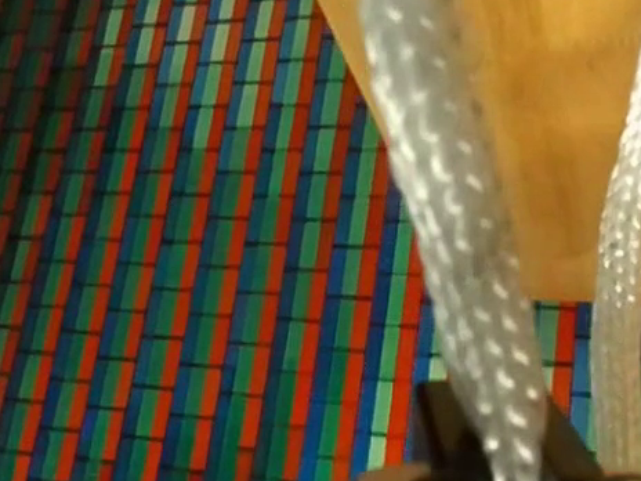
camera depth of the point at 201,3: 38.5 inches
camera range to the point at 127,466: 31.9 inches
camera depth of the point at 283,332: 32.3 inches
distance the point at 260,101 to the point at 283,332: 8.7 inches
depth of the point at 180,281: 34.0 inches
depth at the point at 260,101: 36.0 inches
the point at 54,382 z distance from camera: 33.7 inches
